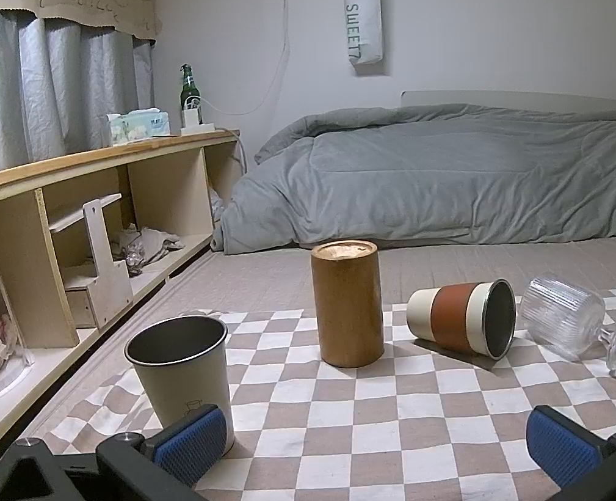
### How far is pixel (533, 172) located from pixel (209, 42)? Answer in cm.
The estimated distance from pixel (209, 42) to pixel (533, 172) is 115.4 centimetres.

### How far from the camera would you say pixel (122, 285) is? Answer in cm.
The estimated depth of pixel (122, 285) from the camera is 78.0 centimetres.

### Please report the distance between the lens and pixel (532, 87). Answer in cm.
Relative to the camera, pixel (532, 87) sits at a depth of 135.7 centimetres.

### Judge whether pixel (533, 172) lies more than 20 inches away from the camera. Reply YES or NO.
YES

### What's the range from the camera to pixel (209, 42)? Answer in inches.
From the viewpoint of this photo, pixel (209, 42) is 58.3 inches away.

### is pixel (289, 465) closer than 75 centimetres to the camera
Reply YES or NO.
YES

